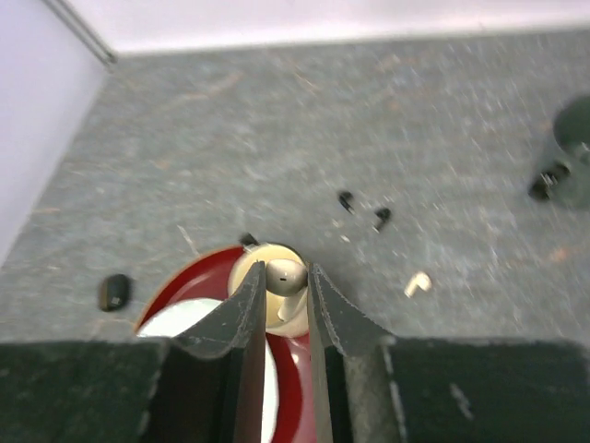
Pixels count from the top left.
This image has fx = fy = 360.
Operator: The surface at (x=188, y=50) is how far from the camera? No need to be exact. Reply in plain English.
Robot: The depth at the surface at (x=188, y=50) is 29 inches.
Operator: Please report the distance between the lens and the surface at (x=223, y=131). No need to be exact. Reply in plain English.
Robot: From where the picture was taken, the surface at (x=223, y=131) is about 24 inches away.
Operator: Tell me how far it is between the surface at (x=122, y=173) and the surface at (x=396, y=55). No need to be exact. Reply in plain English.
Robot: The straight-line distance between the surface at (x=122, y=173) and the surface at (x=396, y=55) is 20 inches.
Operator: distance from camera to the surface at (x=396, y=55)? No need to be exact. Reply in plain English.
Robot: Measured from the camera, the surface at (x=396, y=55) is 22 inches away.
Operator: Determine whether the surface at (x=285, y=225) is positioned at a distance of less than 48 inches from the camera. Reply YES or NO.
Robot: YES.
Operator: Which is the more faraway one, the surface at (x=134, y=316) or the surface at (x=122, y=173)? Reply in plain English.
Robot: Between the surface at (x=122, y=173) and the surface at (x=134, y=316), the one that lies farther from the camera is the surface at (x=122, y=173).
